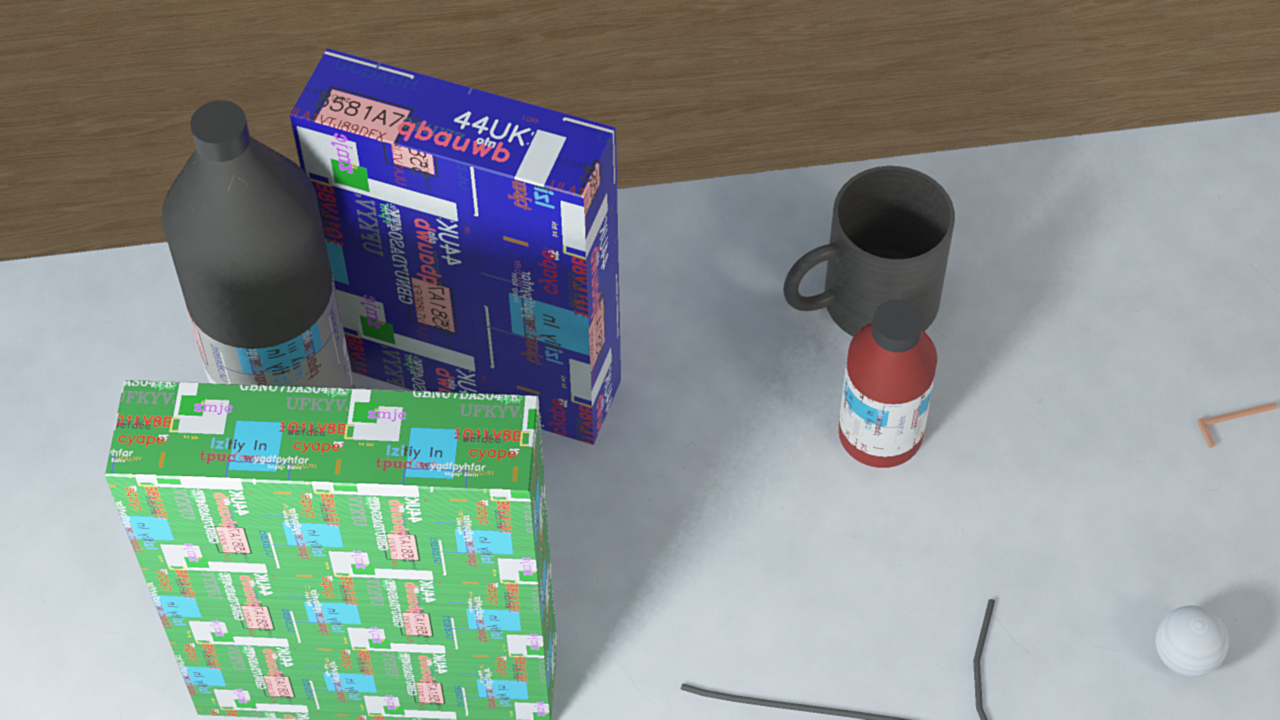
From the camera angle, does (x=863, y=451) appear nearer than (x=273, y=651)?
No

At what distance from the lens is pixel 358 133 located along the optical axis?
1.313m

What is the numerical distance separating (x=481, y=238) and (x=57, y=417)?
0.350 meters

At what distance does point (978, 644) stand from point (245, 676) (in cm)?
44.2

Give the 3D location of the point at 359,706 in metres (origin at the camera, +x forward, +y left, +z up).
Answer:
(1.385, 0.166, -0.206)

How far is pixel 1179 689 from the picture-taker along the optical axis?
1.414 metres

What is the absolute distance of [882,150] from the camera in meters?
2.687

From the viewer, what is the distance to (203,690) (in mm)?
1376

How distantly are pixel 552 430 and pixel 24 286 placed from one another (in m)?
0.379

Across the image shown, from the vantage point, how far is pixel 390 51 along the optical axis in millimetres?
2772

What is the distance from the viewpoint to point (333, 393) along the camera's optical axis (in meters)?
1.193

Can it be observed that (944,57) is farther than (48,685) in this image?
Yes

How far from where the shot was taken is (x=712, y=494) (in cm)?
149.0

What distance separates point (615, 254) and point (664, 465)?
16.4 centimetres

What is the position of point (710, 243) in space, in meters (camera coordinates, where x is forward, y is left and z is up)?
(1.598, -0.048, 0.080)

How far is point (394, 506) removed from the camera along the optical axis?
117.9 cm

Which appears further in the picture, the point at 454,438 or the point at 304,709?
the point at 304,709
